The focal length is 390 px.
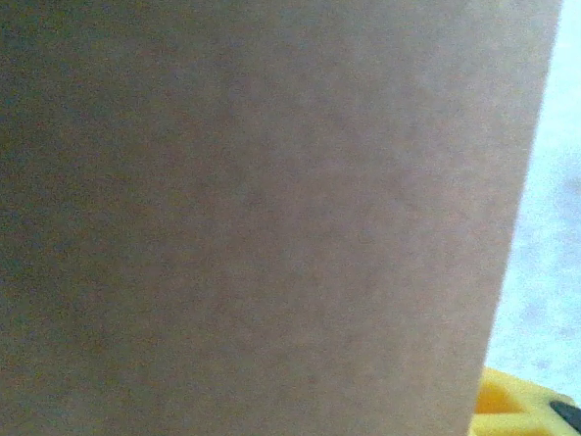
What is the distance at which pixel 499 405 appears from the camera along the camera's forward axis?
0.225 ft

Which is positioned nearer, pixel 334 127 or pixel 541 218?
pixel 334 127

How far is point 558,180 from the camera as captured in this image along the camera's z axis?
14.95 inches

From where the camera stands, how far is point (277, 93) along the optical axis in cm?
2.5

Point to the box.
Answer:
[252, 204]

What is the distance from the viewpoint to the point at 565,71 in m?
0.37

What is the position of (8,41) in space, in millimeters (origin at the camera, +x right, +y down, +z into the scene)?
(-14, -9, 19)

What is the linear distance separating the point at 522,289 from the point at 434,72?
1.365 feet

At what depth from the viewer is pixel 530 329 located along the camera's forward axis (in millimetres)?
379

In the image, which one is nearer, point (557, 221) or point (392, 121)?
point (392, 121)

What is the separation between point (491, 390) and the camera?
7.0cm

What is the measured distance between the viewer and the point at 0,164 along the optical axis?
0.02 metres

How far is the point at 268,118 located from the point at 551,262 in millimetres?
447

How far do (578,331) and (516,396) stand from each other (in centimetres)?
43.4

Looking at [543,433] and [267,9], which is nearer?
[267,9]

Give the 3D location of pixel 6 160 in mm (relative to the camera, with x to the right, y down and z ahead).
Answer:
(-16, -3, 21)

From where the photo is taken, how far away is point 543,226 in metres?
0.38
